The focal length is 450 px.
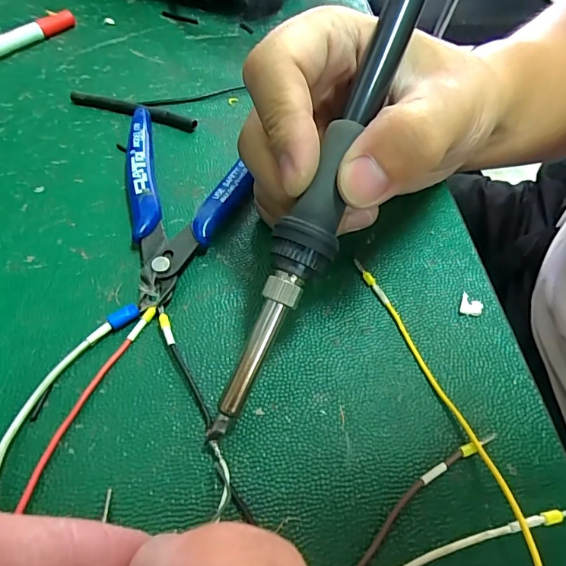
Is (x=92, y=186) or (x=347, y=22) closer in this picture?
(x=347, y=22)

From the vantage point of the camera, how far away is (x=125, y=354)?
170 millimetres

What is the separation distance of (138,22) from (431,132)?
26.9 cm

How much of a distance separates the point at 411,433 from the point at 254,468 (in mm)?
57

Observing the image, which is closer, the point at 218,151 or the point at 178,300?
the point at 178,300

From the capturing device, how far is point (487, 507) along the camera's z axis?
0.475 ft

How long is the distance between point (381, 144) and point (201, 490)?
0.123 metres

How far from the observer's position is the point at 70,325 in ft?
0.578

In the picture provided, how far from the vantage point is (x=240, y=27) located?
31.5cm

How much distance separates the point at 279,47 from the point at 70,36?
0.750 ft

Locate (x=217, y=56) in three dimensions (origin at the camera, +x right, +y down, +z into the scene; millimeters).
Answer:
(-43, -149, 294)

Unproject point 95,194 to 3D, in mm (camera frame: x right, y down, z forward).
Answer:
(-91, -43, 218)

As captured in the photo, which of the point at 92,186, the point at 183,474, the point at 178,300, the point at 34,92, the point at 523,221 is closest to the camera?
the point at 183,474

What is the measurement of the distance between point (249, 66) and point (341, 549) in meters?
0.155

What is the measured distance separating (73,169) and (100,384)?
4.74 inches

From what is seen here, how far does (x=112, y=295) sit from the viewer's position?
0.185m

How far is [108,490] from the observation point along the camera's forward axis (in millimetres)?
142

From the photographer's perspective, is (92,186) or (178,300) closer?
(178,300)

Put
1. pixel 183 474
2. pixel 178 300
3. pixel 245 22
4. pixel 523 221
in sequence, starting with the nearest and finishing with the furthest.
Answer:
pixel 183 474 → pixel 178 300 → pixel 245 22 → pixel 523 221

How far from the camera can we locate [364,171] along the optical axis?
14.0 cm

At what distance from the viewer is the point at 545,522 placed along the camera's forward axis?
0.138 m

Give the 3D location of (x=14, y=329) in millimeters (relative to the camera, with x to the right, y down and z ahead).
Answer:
(-105, 18, 174)

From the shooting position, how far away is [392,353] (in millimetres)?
177
